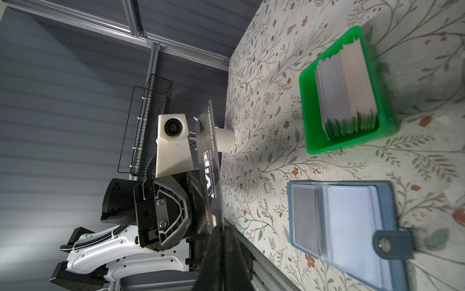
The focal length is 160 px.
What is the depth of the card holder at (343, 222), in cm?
21.7
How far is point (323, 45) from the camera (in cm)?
28.3
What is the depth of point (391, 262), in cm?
16.0
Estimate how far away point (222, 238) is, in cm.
8.1
